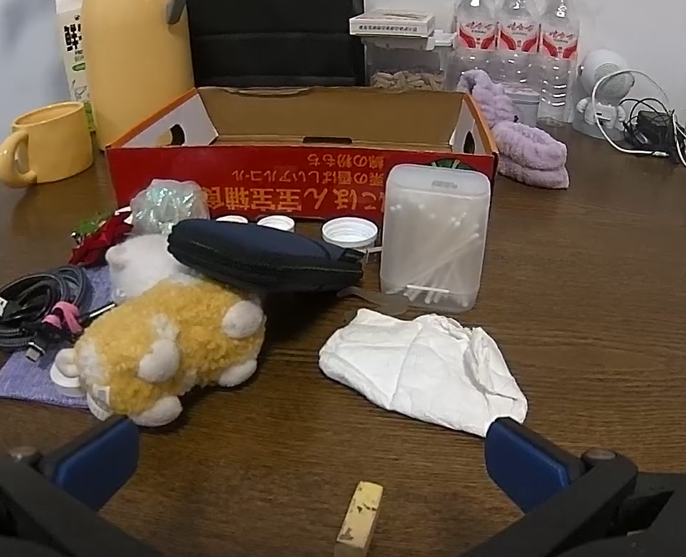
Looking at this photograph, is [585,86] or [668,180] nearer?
[668,180]

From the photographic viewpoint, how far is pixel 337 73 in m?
0.684

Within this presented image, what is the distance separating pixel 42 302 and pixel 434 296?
259 millimetres

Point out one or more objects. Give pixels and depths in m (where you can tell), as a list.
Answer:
- crumpled white tissue (421, 362): 0.282 m
- open red cardboard box (299, 168): 0.412 m
- small yellow block (360, 520): 0.190 m
- clear cotton-swab box (433, 240)
- dark zip pouch (266, 258): 0.260 m

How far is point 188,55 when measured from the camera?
0.615 meters

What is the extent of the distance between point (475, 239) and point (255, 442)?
172 mm

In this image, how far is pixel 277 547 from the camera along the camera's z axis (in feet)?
0.659

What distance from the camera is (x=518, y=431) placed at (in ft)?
0.394

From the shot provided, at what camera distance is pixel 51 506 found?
66 mm

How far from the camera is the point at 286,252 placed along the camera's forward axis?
27.5 cm

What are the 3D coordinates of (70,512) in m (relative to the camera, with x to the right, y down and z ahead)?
(-0.039, 0.034, 0.065)

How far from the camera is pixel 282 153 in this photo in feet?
1.332

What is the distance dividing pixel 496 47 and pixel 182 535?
71.5cm

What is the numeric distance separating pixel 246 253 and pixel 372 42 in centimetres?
48.7

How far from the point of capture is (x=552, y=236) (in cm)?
43.3

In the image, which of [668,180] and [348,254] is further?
[668,180]

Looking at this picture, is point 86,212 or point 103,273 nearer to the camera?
point 103,273

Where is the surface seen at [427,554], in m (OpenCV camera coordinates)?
(0.036, 0.113, 0.198)
